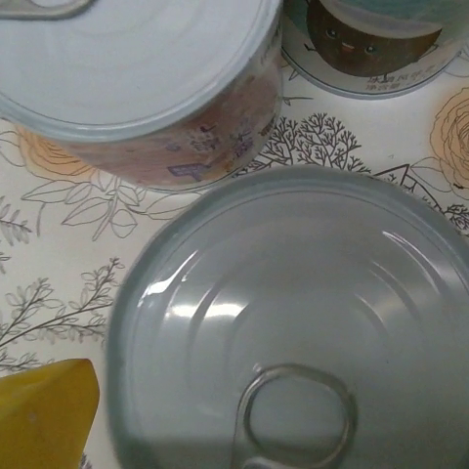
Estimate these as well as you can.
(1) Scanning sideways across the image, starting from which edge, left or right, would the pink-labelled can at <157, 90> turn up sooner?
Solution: left
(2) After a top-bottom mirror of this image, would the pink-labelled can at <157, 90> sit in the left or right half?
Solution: left
